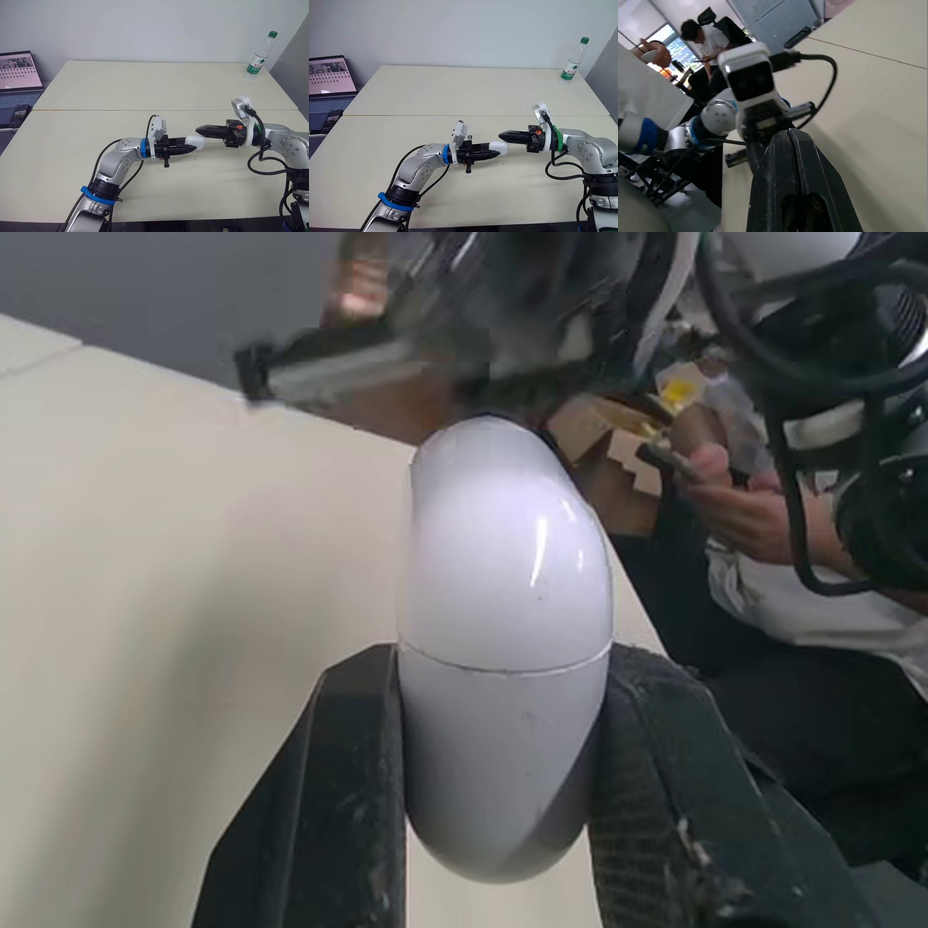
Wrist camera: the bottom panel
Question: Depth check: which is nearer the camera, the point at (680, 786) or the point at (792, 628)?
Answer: point at (680, 786)

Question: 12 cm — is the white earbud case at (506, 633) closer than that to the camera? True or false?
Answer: True

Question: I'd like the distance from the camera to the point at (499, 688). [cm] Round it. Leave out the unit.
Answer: 8

